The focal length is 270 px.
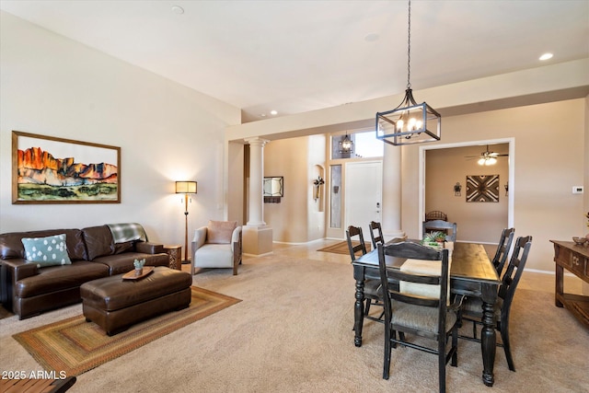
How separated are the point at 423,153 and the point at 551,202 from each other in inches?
92.9

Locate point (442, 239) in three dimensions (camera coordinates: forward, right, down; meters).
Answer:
(2.77, 1.49, 0.44)

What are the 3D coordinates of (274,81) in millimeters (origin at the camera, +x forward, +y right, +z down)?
(4867, -351, -2038)

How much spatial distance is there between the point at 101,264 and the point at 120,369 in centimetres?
186

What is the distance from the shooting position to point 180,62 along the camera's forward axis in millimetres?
4320

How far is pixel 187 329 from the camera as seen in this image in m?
2.62

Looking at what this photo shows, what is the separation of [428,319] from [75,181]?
464 cm

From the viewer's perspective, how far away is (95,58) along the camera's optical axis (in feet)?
13.3

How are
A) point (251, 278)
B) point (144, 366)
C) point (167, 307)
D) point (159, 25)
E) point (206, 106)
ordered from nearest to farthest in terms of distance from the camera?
point (144, 366) → point (167, 307) → point (159, 25) → point (251, 278) → point (206, 106)

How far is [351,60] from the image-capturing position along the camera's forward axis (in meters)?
4.08

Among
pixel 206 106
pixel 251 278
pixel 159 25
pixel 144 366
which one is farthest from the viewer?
pixel 206 106

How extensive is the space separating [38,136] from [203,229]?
8.43ft

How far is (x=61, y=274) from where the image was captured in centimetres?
302

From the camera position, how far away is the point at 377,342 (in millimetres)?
2404

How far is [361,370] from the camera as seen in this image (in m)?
2.02

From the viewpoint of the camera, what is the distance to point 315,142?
324 inches

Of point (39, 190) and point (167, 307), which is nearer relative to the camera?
point (167, 307)

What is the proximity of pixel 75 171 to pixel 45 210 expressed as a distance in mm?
624

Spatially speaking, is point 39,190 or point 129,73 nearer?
point 39,190

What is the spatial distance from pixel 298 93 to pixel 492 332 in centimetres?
475

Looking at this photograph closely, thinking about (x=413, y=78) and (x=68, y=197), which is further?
(x=413, y=78)

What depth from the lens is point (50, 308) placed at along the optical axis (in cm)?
297

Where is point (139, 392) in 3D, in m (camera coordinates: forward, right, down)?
(1.77, -1.00, 1.26)
